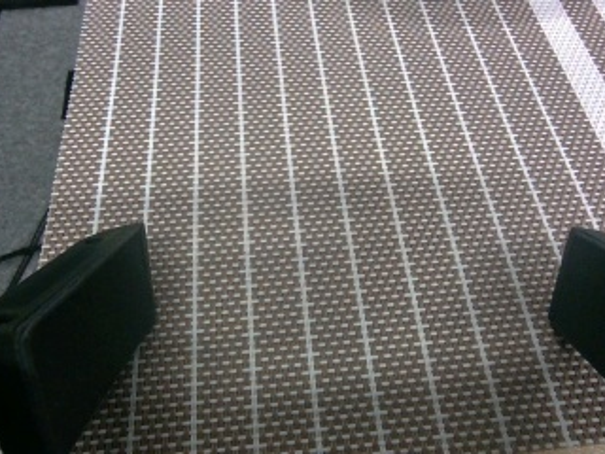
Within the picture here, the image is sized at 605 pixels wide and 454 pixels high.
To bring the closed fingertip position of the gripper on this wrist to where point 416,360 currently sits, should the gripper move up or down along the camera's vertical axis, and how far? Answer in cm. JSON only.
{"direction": "down", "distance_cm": 2.2}

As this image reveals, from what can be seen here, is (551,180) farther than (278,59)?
No

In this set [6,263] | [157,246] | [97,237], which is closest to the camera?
[97,237]

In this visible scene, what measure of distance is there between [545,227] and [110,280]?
0.101 meters

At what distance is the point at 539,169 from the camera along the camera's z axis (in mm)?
111

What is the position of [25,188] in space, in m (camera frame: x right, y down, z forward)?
(-0.545, -0.076, 0.820)

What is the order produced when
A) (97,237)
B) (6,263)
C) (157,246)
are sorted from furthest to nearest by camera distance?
(6,263)
(157,246)
(97,237)

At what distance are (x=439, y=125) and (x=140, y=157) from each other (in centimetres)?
8.5

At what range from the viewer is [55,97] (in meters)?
0.921

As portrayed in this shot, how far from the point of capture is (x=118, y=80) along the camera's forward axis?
4.96 inches

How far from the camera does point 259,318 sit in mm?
95

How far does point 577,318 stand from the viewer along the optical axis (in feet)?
0.253

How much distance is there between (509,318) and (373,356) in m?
0.033

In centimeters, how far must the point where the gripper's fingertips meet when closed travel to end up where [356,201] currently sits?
1.5

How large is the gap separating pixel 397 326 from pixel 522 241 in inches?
1.56

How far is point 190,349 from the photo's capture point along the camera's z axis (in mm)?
92

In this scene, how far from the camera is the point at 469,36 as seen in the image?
0.133m

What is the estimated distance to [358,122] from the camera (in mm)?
118

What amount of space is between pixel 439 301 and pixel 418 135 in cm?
4.8

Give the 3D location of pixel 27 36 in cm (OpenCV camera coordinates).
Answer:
(-66.3, -45.9, 100.3)

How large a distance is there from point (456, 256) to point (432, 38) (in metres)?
0.076

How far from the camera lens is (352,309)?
0.313 feet

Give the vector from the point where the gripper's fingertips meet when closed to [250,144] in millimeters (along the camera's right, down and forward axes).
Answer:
(-27, -31, 2)

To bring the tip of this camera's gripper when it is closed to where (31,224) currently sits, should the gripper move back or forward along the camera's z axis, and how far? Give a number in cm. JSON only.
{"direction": "forward", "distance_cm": 67.3}

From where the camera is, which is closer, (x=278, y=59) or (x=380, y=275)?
(x=380, y=275)

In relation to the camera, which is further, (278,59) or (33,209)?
(33,209)

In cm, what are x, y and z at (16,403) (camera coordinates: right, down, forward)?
(-3.8, 2.4, 5.5)
